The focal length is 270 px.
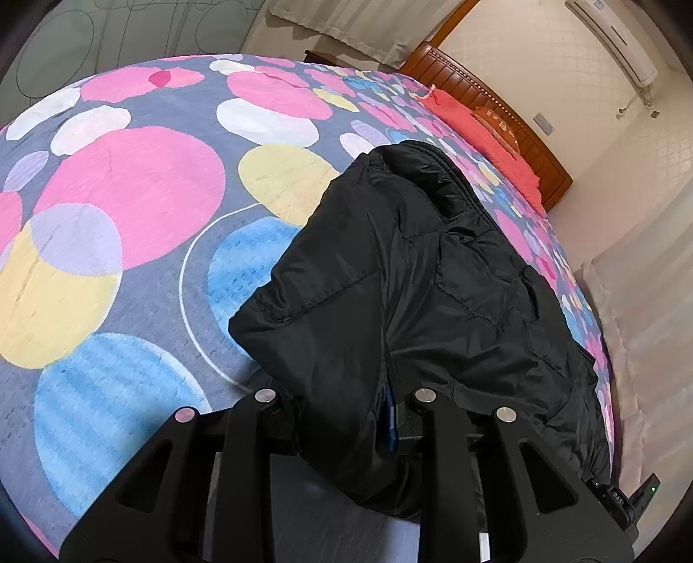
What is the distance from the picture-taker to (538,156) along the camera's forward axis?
133.5 centimetres

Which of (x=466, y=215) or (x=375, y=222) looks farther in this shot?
(x=466, y=215)

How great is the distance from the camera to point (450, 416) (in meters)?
0.062

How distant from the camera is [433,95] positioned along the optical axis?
4.036 ft

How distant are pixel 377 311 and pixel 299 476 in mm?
85

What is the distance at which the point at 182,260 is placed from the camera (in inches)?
4.62

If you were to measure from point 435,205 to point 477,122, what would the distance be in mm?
1329

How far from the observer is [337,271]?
11.4 centimetres

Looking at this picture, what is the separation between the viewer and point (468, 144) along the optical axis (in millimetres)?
1085

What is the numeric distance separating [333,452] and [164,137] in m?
0.232

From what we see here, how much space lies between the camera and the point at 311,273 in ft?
0.360

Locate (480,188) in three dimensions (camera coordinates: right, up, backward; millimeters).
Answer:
(340, 237, -597)

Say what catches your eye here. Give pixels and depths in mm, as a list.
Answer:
- circle-patterned bedspread (130, 195): 113 mm

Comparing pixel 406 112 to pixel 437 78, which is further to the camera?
pixel 437 78

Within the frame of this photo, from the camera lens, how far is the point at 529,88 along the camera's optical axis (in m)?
1.111

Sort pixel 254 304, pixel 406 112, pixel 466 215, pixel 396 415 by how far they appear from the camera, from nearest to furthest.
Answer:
pixel 396 415, pixel 254 304, pixel 466 215, pixel 406 112

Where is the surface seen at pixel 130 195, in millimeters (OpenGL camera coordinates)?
(-131, 51, -113)

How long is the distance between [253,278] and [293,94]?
1.046ft
